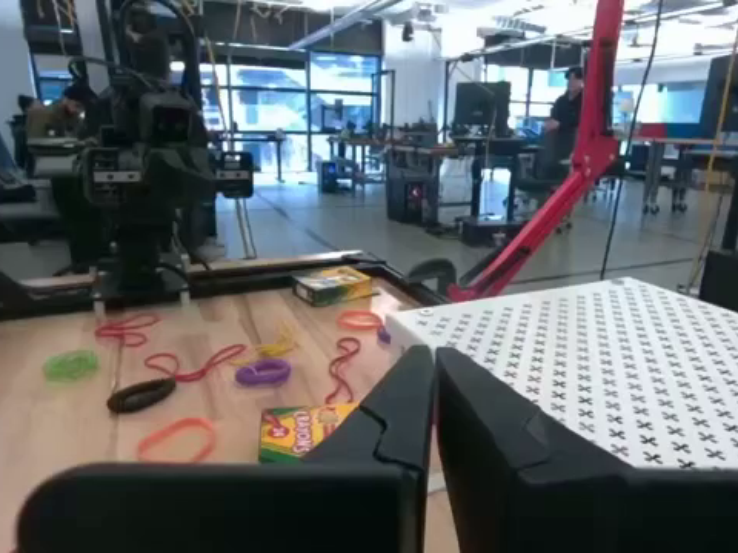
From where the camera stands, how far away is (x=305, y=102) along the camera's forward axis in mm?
5557

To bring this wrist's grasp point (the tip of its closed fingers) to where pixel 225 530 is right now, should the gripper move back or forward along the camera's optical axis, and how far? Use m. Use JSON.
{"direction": "back", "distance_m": 0.072}

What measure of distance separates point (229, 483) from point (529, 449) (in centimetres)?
4.0

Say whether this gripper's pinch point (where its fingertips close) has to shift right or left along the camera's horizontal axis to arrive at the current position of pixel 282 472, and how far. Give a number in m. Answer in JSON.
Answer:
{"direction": "left", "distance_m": 0.022}

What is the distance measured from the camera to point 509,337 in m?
0.28

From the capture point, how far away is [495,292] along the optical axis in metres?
0.48

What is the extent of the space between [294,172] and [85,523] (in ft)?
19.12

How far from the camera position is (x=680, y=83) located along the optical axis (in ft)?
16.23

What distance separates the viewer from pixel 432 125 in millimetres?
5259

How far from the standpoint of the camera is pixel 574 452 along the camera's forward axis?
0.06 metres

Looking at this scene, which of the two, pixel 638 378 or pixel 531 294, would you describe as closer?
pixel 638 378

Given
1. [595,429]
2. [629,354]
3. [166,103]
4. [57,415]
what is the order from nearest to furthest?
[595,429]
[629,354]
[57,415]
[166,103]

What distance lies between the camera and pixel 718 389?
224 millimetres

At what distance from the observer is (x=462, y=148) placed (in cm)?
445.4

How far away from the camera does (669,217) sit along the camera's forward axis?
16.700 feet

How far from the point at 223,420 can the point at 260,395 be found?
4.7 centimetres

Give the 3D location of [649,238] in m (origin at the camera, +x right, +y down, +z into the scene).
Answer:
(2.673, -0.359, 4.606)

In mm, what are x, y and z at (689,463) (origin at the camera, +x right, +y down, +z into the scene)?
(116, 68, 174)

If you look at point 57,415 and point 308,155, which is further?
point 308,155

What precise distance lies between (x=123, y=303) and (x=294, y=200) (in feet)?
15.81

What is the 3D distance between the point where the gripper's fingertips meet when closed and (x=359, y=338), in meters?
0.50

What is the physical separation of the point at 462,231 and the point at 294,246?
1557 millimetres

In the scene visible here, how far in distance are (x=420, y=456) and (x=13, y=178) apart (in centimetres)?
141.3

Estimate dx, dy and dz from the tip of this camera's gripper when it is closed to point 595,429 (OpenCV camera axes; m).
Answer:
(0.075, 0.042, 0.087)

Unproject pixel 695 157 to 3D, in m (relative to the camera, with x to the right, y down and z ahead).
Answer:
(3.243, -1.182, 4.767)

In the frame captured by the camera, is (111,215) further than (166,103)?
Yes

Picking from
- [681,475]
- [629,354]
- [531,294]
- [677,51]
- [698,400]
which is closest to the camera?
[681,475]
